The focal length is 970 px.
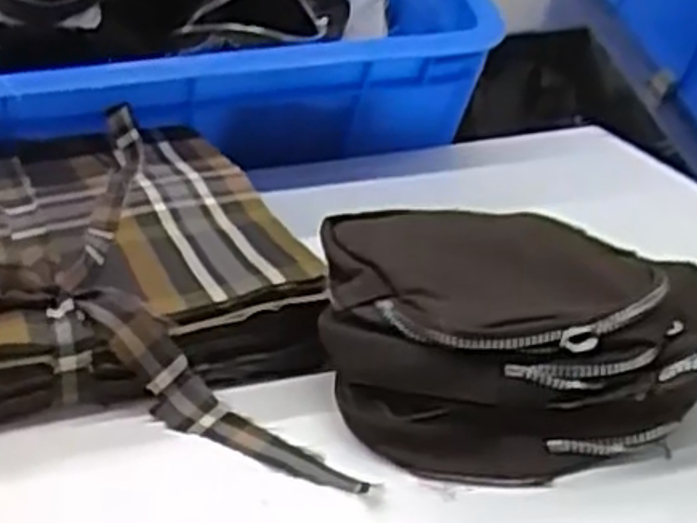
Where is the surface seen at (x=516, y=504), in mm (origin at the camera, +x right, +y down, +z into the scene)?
(59, 88, 369)

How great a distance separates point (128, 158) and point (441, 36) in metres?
0.22

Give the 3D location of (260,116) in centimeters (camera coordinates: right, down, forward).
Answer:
(-5.7, -9.3, 61.6)

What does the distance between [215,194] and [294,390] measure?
5.25 inches

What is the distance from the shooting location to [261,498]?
36.0 cm

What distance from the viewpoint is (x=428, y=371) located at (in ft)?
1.28

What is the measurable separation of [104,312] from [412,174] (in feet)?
0.97

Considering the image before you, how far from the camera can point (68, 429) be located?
0.39 meters

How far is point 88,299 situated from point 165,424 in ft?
0.20

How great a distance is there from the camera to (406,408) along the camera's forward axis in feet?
1.28

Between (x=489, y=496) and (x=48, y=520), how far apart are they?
162 mm

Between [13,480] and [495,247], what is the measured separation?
234 millimetres

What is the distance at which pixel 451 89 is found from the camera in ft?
2.16

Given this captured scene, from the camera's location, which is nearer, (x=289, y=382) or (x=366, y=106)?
(x=289, y=382)

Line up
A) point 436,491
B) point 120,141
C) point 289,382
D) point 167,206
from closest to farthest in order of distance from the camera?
1. point 436,491
2. point 289,382
3. point 167,206
4. point 120,141

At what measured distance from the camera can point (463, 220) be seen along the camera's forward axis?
497 mm

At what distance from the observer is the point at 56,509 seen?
1.135 feet

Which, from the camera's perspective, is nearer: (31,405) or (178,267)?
(31,405)

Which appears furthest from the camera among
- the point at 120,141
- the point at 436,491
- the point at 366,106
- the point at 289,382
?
the point at 366,106

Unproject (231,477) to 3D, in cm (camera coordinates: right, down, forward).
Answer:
(-4.5, 8.3, 36.9)

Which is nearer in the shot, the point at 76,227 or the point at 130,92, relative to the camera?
the point at 76,227

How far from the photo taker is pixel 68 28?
1.946 ft

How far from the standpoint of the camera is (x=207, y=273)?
43.8cm
